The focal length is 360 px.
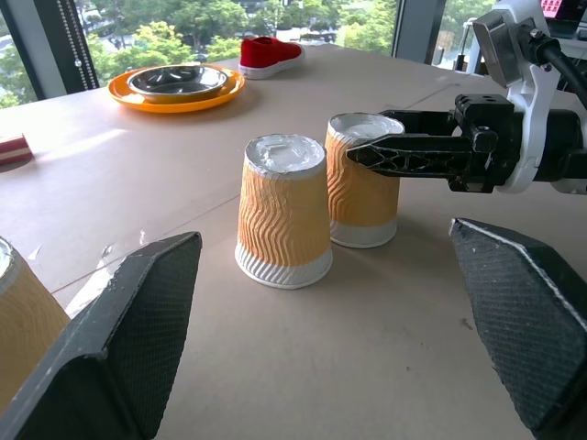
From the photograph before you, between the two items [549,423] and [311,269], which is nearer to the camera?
[549,423]

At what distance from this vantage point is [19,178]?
1.269 ft

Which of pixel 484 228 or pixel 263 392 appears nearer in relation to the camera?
pixel 484 228

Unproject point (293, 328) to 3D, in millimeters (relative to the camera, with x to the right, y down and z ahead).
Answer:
(-1, 69, 233)

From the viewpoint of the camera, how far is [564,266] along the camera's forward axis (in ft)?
0.222

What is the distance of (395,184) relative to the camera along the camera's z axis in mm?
280

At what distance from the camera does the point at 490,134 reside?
8.54 inches

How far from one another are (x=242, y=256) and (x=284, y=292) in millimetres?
43

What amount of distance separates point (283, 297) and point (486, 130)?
168mm

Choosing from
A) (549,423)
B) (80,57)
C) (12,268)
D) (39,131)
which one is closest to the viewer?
(549,423)

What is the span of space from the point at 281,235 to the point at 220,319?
0.222 feet

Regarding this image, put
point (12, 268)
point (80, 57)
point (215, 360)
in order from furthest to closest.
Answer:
1. point (80, 57)
2. point (215, 360)
3. point (12, 268)

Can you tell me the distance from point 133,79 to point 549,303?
61.2 cm

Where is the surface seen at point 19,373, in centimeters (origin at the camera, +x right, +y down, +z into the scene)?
(-12.3, 6.8, 16.0)

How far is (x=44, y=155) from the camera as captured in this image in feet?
1.396

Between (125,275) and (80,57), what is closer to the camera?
(125,275)

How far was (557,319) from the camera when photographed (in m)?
0.062

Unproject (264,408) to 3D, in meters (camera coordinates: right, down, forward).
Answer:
(-0.016, 0.100, 0.192)

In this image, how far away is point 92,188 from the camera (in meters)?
0.369

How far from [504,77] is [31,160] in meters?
0.478

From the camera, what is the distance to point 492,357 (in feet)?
0.272

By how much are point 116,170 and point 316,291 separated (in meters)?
0.278

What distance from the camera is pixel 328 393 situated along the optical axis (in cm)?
20.0
